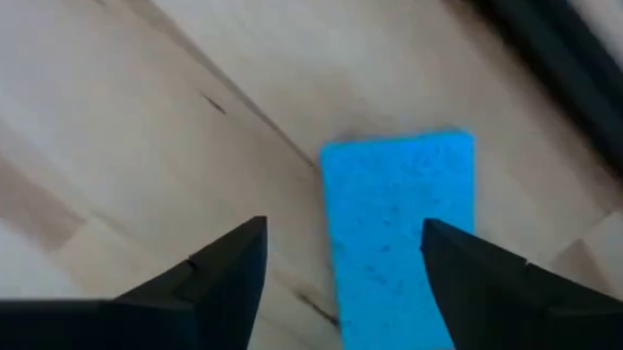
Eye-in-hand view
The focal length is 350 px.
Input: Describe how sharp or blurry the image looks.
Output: Somewhat blurry
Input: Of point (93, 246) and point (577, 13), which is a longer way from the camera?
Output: Point (93, 246).
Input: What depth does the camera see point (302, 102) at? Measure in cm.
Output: Approximately 15.5 cm.
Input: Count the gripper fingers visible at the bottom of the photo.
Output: Two
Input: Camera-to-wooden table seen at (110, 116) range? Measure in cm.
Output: Approximately 16.0 cm.
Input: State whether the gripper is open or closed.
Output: Open
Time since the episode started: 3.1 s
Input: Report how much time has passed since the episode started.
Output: 3.1 s have passed since the episode started.
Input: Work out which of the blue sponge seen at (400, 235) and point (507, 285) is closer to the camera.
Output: Point (507, 285).
